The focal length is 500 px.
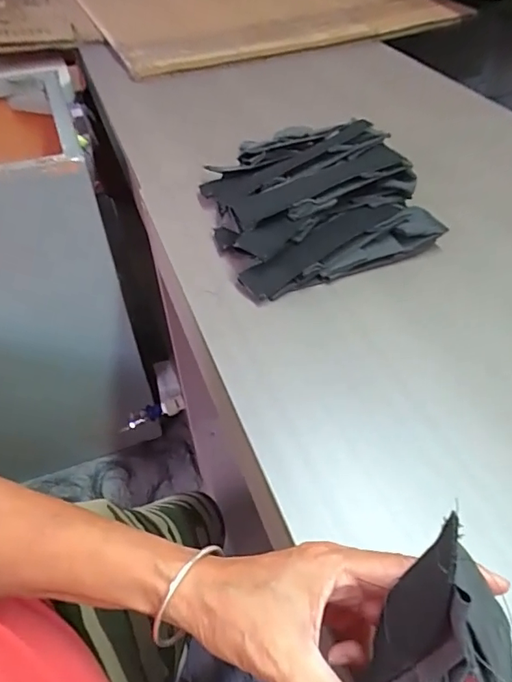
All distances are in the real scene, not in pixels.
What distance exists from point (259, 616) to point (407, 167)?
18.23 inches

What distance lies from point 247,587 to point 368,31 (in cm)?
117.4

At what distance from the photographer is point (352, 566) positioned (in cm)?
24.5

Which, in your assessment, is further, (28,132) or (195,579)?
(28,132)

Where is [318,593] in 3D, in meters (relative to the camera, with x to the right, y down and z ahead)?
(0.030, 0.122, 0.241)

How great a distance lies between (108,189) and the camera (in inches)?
64.53

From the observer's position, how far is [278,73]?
1021 mm

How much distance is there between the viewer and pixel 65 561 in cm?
27.4

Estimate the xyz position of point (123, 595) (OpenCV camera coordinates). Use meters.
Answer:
(-0.071, 0.137, 0.266)

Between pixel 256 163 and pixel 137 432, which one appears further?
pixel 137 432

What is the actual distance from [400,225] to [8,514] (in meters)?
0.445

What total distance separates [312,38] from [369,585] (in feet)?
3.554

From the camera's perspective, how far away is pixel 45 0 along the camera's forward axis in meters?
1.307

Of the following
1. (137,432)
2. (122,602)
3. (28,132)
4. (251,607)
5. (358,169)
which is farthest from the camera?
(137,432)

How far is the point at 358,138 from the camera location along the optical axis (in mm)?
539

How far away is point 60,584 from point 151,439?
0.992m

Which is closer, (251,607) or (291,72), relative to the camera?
(251,607)

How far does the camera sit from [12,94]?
1005mm

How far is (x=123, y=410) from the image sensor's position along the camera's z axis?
1049 mm

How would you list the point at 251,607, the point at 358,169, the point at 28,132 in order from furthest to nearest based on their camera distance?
the point at 28,132 > the point at 358,169 > the point at 251,607

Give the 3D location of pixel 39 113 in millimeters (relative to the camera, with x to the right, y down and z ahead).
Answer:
(-435, -457, 999)

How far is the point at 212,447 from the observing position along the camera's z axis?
102.8cm

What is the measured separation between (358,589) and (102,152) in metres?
1.553
